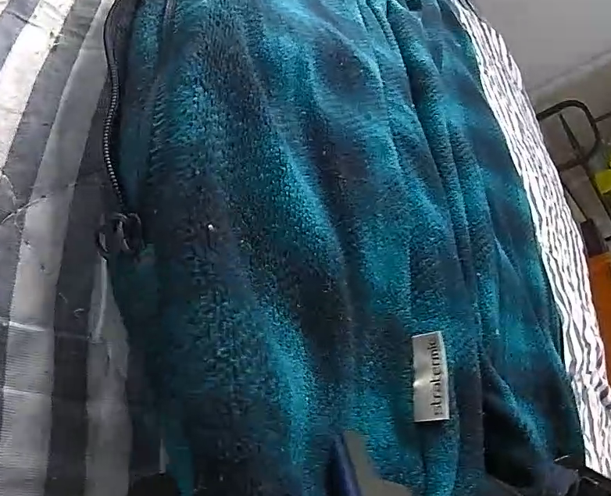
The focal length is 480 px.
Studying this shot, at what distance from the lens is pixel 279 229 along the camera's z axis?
0.120m

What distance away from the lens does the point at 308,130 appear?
0.150 m

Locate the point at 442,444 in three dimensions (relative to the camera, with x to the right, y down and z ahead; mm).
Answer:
(45, 60, 139)

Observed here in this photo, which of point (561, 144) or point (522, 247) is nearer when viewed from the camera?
point (522, 247)

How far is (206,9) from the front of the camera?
0.134 m

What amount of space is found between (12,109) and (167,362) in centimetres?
9.3

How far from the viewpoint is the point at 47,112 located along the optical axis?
13.0cm

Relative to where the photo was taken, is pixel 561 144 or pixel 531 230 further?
pixel 561 144

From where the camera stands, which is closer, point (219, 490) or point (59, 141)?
point (219, 490)

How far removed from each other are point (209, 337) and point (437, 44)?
0.316 m

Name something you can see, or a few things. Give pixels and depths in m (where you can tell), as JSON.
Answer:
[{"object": "zipper", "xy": [114, 140]}, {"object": "teal fleece jacket", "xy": [313, 202], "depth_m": 0.135}]

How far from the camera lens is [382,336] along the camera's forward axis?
14.7 centimetres

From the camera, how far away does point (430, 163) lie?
21.4cm

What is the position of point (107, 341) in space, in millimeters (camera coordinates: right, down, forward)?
(-52, 24, 119)

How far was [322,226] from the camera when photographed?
0.133 m

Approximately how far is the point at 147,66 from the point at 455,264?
135 mm

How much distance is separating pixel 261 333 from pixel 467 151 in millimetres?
199

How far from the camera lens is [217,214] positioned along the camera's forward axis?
0.349ft
